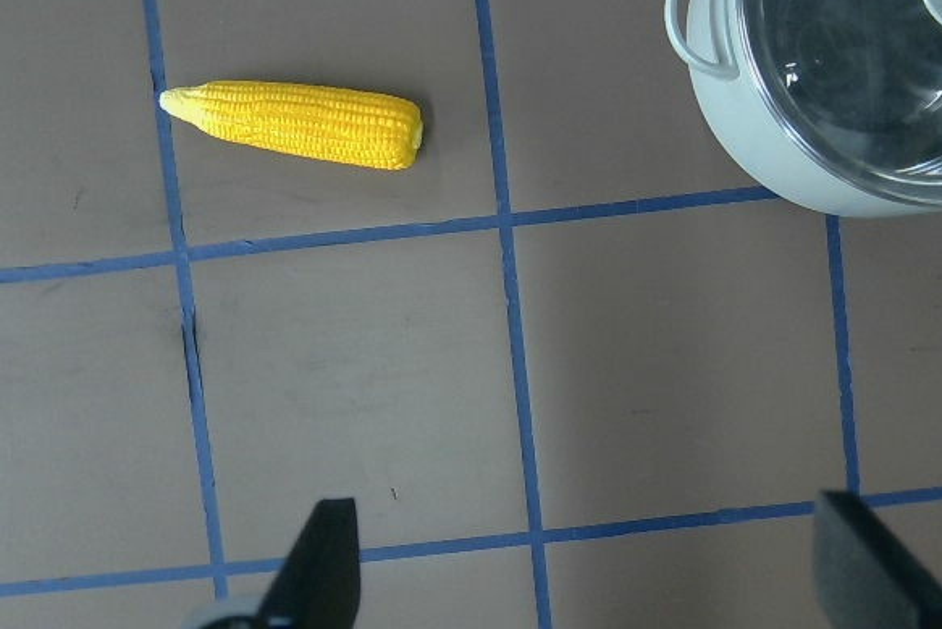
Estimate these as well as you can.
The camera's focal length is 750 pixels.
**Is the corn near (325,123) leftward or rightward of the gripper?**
left

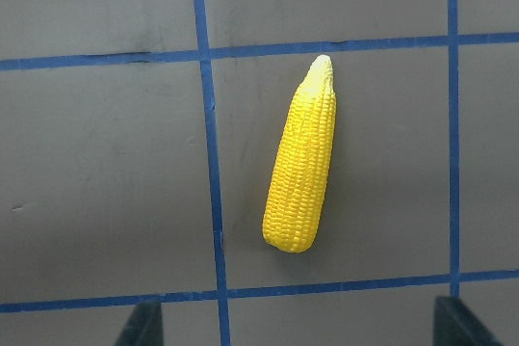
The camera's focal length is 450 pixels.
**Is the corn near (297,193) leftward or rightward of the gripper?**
right

